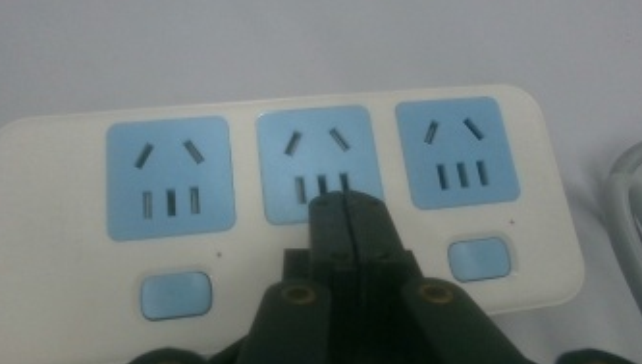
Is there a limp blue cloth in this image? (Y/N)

N.

